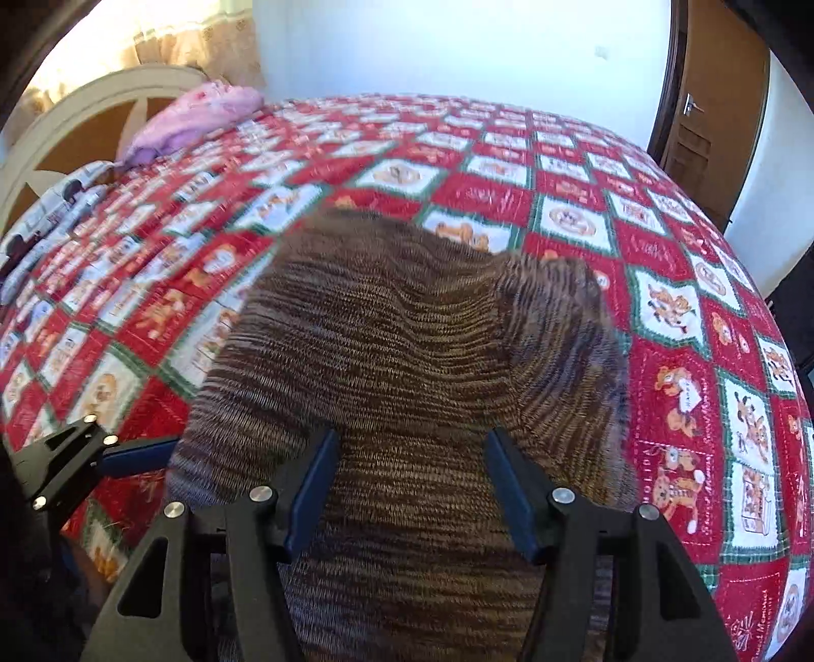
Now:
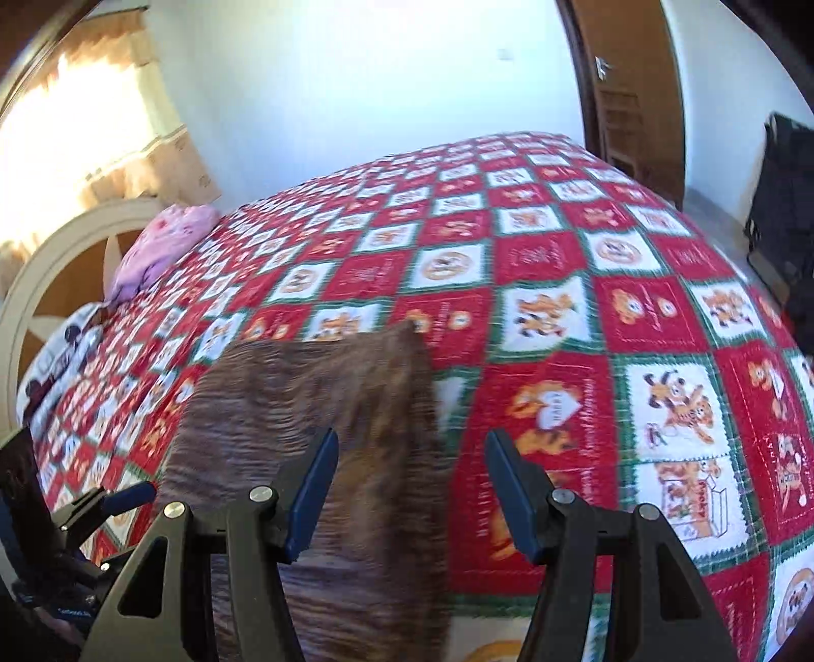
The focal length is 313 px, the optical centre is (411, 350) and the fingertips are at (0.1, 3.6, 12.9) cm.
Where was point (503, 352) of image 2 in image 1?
[645, 328]
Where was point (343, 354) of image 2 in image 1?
[525, 270]
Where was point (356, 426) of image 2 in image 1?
[566, 363]
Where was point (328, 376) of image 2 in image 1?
[514, 288]
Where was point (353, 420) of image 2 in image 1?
[563, 354]
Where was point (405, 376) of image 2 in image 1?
[609, 320]
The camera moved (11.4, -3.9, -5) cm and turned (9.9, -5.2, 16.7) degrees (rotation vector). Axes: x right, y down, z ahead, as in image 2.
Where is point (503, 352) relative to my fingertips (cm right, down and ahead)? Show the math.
Match in image 1: (645, 328)
Lens distortion: too large to triangulate
Estimated depth ≈ 22.1 cm
Right of the camera ≈ 6.7 cm
Down from the camera ≈ 0.1 cm
From the fingertips = (right, down, depth) − fingertips = (6.7, 0.1, 22.1) − (0.1, 3.6, 12.9) = (6.6, -3.5, 9.2) cm
Between the fingers? no
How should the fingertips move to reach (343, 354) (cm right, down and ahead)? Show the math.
Match in image 1: (525, 270)
Lens distortion: small
Corrected for the turn = (525, 270) rotated by (-9.9, 5.2, -16.7) degrees = (533, 290)
Disparity in x = 533 − 343 = 190 px
Pixels from centre = 533 − 411 = 122 px
Depth = (focal length × move right − pixels from centre × move ahead) / disparity = (313 × 11.4 − 122 × (-5)) / 190 = (3568.2 − (-610)) / 190 = 4178.2 / 190 = 22.0 cm
Right of the camera = (x − centre x) × depth / focal length = (343 − 411) × 22.0 / 313 = -4.8 cm
Down from the camera = (y − centre y) × depth / focal length = (354 − 350) × 22.0 / 313 = 0.3 cm
From the fingertips = (right, down, depth) − fingertips = (-4.8, 0.3, 22.0) − (0.1, 3.6, 12.9) = (-4.9, -3.3, 9.1) cm
Between the fingers? no
